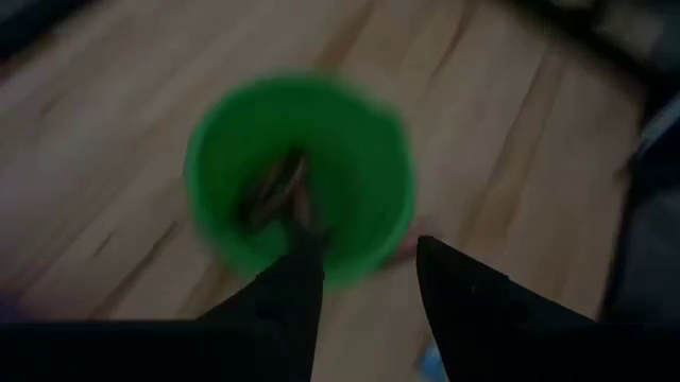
Query: How far would my fingertips travel in a straight line to get to the green bucket at x=299, y=171? A rough figure will do.
Result: The green bucket at x=299, y=171 lies roughly 24 centimeters from the fingertips.
